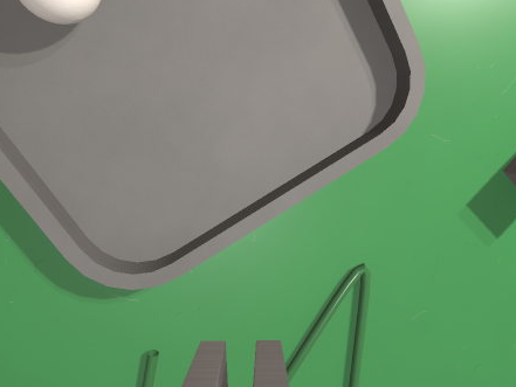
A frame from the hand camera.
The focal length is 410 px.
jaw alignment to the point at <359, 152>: right: 50 millimetres; up: 34 millimetres
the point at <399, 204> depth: 232 millimetres
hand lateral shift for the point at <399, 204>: right: 79 millimetres
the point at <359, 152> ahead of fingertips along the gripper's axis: 110 millimetres
